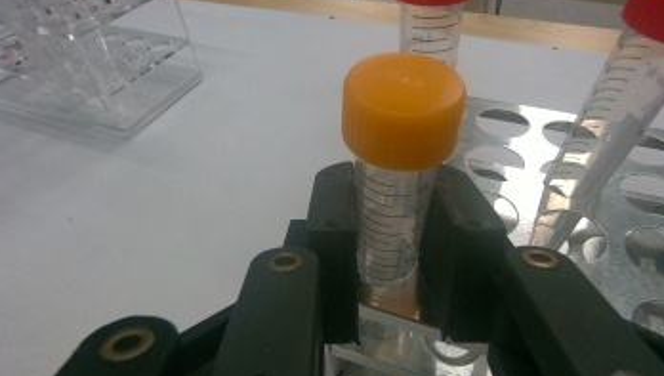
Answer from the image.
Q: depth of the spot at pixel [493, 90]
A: 29.4 centimeters.
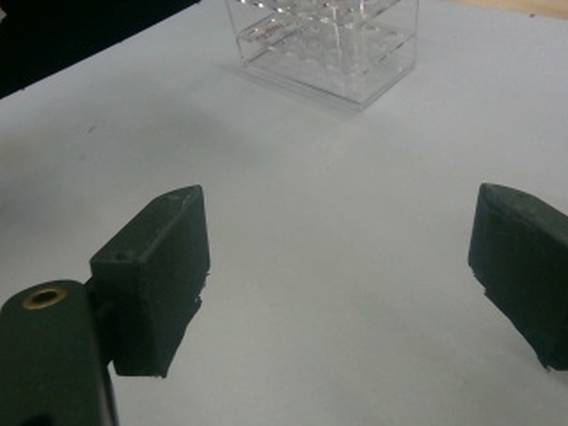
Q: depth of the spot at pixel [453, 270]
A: 20.6 centimeters.
